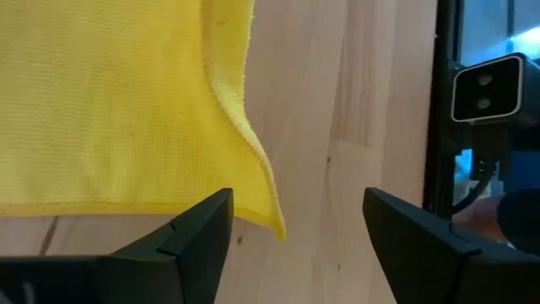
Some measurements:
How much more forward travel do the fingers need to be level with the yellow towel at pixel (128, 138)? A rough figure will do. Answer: 3 cm more.
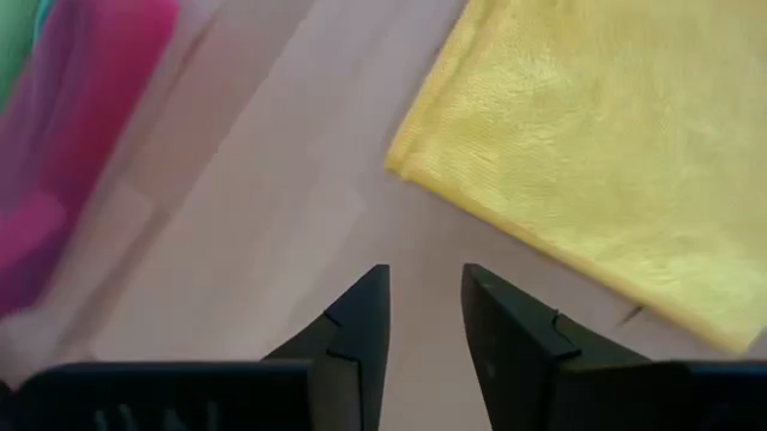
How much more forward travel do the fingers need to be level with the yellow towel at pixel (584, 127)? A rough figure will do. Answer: 11 cm more.
